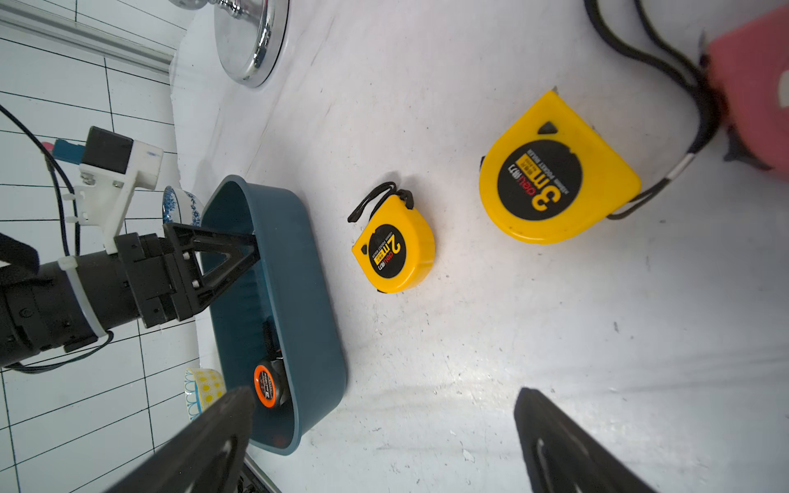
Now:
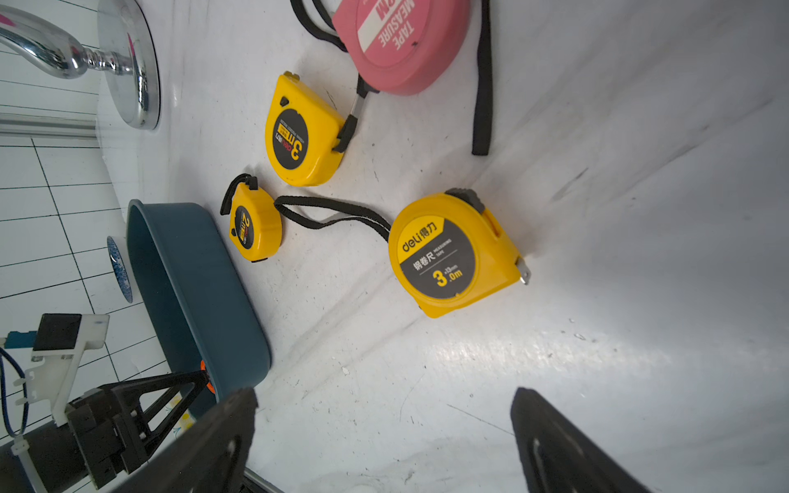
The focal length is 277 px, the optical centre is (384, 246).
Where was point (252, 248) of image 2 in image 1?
[393, 279]
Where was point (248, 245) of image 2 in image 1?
[386, 274]
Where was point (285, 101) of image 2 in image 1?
[549, 129]
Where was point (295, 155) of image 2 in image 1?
[540, 204]
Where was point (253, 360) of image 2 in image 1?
[333, 391]
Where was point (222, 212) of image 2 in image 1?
[350, 219]
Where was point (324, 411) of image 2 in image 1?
[409, 478]
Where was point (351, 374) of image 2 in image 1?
[476, 464]
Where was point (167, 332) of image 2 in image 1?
[223, 317]
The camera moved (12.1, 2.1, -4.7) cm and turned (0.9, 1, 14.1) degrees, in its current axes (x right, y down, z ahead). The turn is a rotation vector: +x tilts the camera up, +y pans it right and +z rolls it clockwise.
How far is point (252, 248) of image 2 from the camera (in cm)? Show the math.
In image 1: (393, 279)
Lens distortion: small
Corrected for the turn = (393, 279) rotated by (-0.9, -1, -14.1) degrees = (397, 281)
Parallax in x = 397 - 252 = 145 px
Pixels from centre = 397 - 384 = 13 px
Depth = (focal length * move right - pixels from centre * move ahead) / parallax = (277 * 12.1 - 13 * (-4.7)) / 145 = (3351.7 - (-61.1)) / 145 = 3412.8 / 145 = 23.5 cm
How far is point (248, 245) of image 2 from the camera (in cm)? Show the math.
In image 1: (386, 274)
Lens distortion: small
Corrected for the turn = (386, 274) rotated by (-0.9, -1, -14.1) degrees = (389, 278)
Parallax in x = 389 - 248 = 141 px
Pixels from centre = 389 - 384 = 5 px
Depth = (focal length * move right - pixels from centre * move ahead) / parallax = (277 * 12.1 - 5 * (-4.7)) / 141 = (3351.7 - (-23.5)) / 141 = 3375.2 / 141 = 23.9 cm
